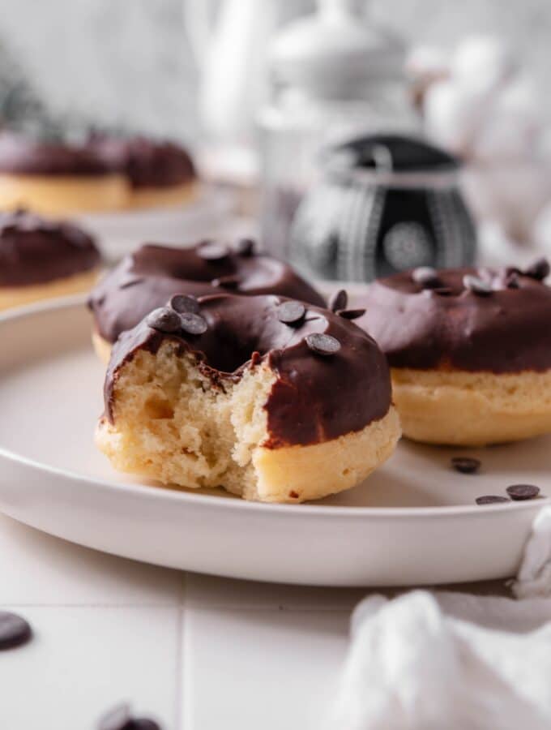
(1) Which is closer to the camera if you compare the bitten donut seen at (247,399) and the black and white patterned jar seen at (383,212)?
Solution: The bitten donut.
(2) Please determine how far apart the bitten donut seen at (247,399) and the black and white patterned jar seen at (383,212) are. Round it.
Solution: Approx. 25 cm.
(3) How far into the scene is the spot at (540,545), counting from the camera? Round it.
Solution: Approx. 41 cm.
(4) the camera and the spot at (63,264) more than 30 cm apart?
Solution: Yes.
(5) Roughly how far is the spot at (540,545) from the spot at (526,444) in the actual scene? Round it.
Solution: Approx. 8 cm.
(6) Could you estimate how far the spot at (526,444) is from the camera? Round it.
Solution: Approx. 49 cm.
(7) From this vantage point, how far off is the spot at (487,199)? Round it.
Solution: Approx. 84 cm.
